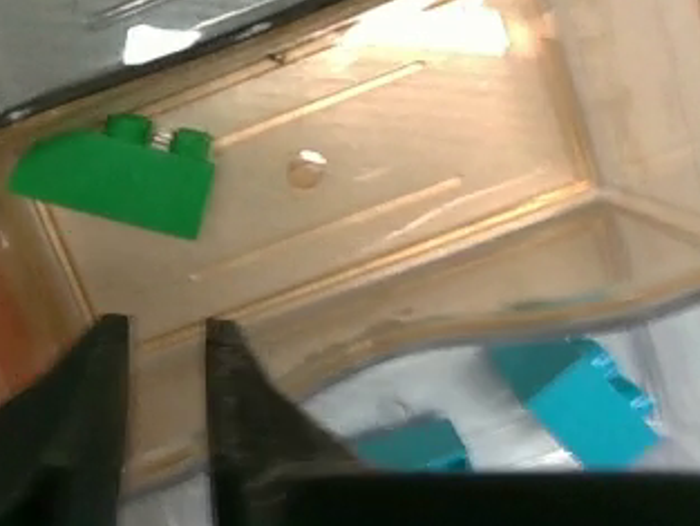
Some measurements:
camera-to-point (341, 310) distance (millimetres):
248
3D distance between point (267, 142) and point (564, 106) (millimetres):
80
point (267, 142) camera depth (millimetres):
236
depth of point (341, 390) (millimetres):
254
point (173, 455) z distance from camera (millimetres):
186
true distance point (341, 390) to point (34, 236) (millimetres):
96
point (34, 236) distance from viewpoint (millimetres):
230
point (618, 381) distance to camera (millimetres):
232
